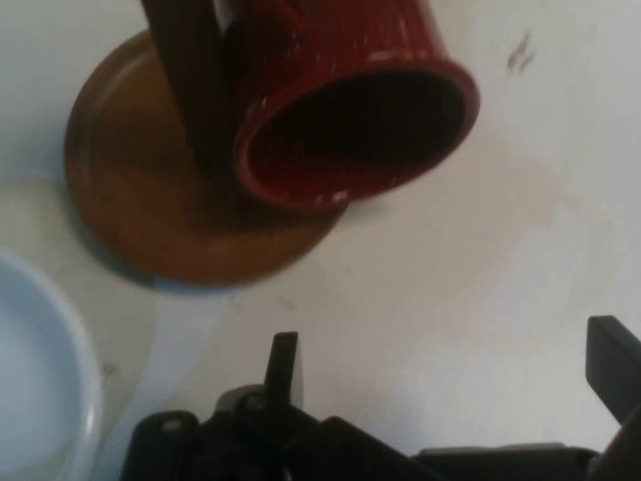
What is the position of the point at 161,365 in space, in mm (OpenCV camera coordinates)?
(-75, 60, 309)

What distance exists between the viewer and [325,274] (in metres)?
0.326

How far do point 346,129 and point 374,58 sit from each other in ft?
0.324

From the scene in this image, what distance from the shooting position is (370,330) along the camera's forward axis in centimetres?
31.7

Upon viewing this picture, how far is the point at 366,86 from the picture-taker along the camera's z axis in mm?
312

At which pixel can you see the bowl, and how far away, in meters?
(23, 382), 0.292 meters

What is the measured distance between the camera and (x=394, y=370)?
0.311 metres

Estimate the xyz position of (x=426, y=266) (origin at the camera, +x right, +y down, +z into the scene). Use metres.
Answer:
(0.054, 0.013, 0.329)

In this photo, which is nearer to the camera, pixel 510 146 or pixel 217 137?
pixel 217 137

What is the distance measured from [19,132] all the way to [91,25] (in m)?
0.075

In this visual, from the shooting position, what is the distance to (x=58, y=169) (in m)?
0.340

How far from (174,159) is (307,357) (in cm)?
12.2

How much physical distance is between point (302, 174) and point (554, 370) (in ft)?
0.502

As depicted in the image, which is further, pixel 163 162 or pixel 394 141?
pixel 163 162

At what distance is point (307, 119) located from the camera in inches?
12.42

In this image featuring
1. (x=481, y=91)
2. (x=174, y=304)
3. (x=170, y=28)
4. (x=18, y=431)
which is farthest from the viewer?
(x=481, y=91)

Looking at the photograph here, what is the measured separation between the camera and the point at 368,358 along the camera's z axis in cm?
31.3

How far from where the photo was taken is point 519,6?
381mm
